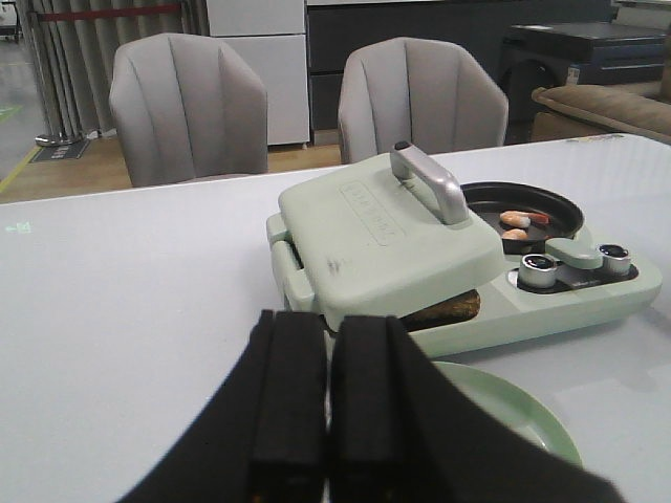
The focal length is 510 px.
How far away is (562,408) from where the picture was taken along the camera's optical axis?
43.6 centimetres

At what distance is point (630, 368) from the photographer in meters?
0.476

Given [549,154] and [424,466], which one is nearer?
[424,466]

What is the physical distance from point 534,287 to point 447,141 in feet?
3.471

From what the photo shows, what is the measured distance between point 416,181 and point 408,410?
47.6 cm

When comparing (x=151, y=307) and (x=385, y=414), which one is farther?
(x=151, y=307)

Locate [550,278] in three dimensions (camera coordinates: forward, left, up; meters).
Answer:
(0.483, -0.200, -0.047)

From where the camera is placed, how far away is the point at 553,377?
46.8 centimetres

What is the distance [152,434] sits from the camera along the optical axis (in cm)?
42.1

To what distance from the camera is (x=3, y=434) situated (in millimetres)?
423

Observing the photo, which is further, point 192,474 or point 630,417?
point 630,417

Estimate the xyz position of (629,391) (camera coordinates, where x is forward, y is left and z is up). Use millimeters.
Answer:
(450, -254, -142)

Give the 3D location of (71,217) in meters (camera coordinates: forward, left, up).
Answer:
(0.810, 0.413, 0.017)

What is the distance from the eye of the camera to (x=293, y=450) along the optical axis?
2.94 inches

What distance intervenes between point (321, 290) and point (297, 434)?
1.170 feet

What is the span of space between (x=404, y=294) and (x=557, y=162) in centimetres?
68.8

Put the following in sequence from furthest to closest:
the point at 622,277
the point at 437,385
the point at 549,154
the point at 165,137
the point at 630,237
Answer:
the point at 165,137 → the point at 549,154 → the point at 630,237 → the point at 622,277 → the point at 437,385

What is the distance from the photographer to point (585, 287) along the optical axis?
48.9 centimetres

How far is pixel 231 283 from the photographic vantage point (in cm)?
62.4

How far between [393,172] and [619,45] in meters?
1.830

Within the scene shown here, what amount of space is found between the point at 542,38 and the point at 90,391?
2.272 meters

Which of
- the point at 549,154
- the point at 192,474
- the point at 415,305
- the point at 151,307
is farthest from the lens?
the point at 549,154

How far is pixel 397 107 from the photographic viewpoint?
147.0cm
